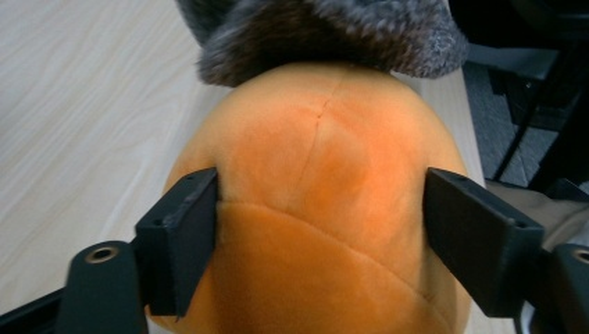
The orange plush ball at (327, 139) is how far from the camera?
[A] 8.2cm
[B] 14.2cm
Answer: [A] 8.2cm
How far would I have to move to get from the grey fuzzy knit cloth at (334, 35) to the orange plush ball at (327, 139) in a straight line?
[A] 4.8cm
[B] 2.3cm
[C] 10.1cm
Answer: [A] 4.8cm
the depth at the grey fuzzy knit cloth at (334, 35)?
[A] 10.8cm
[B] 21.8cm
[C] 43.6cm
[D] 5.4cm
Answer: [A] 10.8cm
What's the distance to the surface at (346, 22) from the camera position?
[A] 20.8cm
[B] 10.3cm
Answer: [B] 10.3cm
Depth check: is the surface at (310, 38) in front of the surface at (541, 288) from the camera's point of view?
[A] Yes
[B] No
Answer: [B] No
Which sits in front relative to the camera, the surface at (39, 36) or the surface at (239, 281)?
[A] the surface at (39, 36)
[B] the surface at (239, 281)
Answer: [B] the surface at (239, 281)
What's the distance from my viewpoint to the surface at (420, 117)?
[A] 9.9cm
[B] 21.8cm
[C] 4.5cm
Answer: [A] 9.9cm
